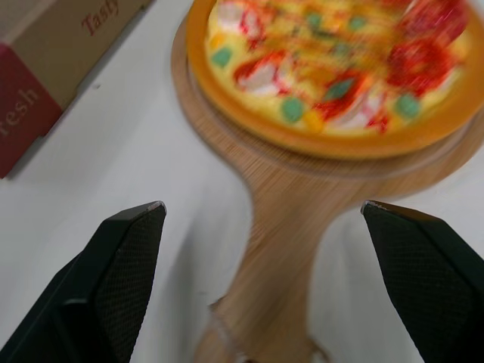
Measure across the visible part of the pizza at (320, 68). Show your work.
True size ≈ 13.1 cm
Edges: (210, 68), (464, 68)
Size in pixels = 464 − 210 = 254 px
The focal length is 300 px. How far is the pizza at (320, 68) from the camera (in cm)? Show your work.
Distance = focal length × true size ÷ size in pixels = 300 × 13.1 ÷ 254 = 15.5 cm
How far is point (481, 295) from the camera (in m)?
0.055
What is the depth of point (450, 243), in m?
0.067
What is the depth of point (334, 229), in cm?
14.0
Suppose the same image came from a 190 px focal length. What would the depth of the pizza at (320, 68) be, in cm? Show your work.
Distance = focal length × true size ÷ size in pixels = 190 × 13.1 ÷ 254 = 9.8 cm
